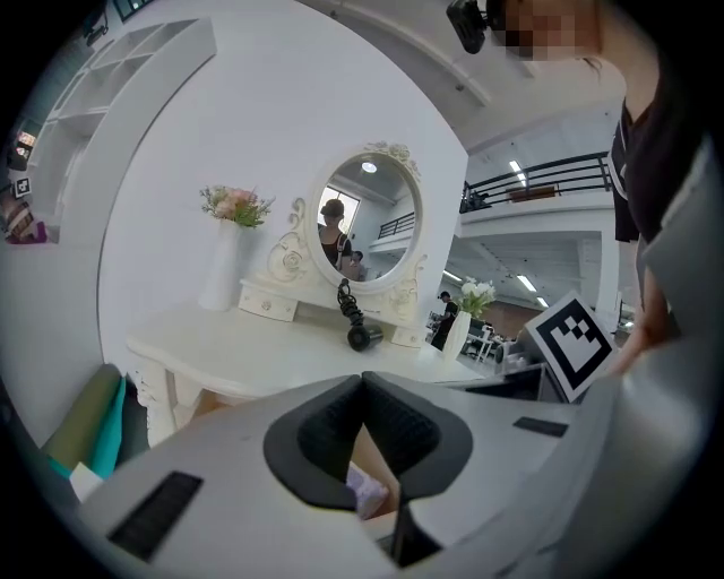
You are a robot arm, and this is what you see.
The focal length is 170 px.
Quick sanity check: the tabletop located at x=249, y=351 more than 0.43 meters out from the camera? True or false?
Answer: false
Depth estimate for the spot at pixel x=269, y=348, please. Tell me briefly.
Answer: Estimated at 0.322 meters.
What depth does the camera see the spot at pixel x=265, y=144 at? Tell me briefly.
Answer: About 0.488 meters.
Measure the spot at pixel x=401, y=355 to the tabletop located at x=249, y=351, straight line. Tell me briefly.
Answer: Around 0.451 meters.
